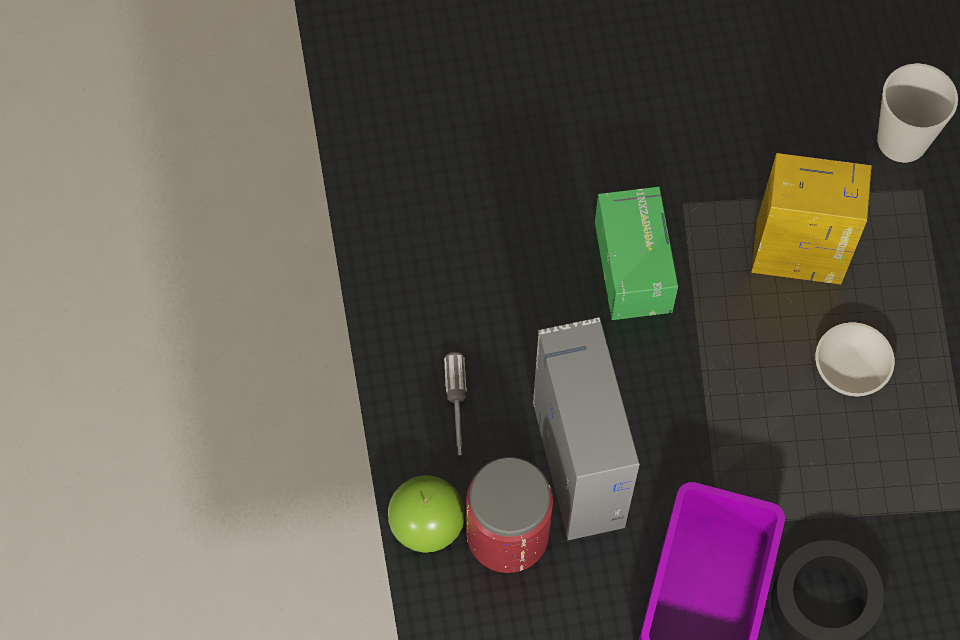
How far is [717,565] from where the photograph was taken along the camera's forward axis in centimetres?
221.1

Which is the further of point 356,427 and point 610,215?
point 356,427

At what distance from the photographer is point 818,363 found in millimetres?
2273

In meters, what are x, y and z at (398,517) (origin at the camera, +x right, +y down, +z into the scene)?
(-0.084, 0.203, 2.169)

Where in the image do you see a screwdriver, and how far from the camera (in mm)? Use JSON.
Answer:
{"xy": [456, 389], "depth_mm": 2267}

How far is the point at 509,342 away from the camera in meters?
2.310

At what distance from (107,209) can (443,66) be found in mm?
1133

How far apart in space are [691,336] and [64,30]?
162.3 cm

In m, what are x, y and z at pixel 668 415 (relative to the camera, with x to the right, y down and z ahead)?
(0.203, 0.103, 2.278)

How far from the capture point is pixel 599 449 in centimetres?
204.1

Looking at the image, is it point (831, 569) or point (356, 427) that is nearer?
point (831, 569)

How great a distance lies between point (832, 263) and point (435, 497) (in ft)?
1.663

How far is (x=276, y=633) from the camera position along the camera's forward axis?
124.11 inches

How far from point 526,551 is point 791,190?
18.26 inches

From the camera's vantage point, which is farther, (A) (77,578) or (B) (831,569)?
(A) (77,578)

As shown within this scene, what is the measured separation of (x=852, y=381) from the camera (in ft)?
7.510

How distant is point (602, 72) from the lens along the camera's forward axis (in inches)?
96.03

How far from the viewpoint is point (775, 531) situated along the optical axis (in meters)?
2.135

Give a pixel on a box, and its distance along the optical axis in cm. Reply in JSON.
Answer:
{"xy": [584, 428], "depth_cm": 204.9}
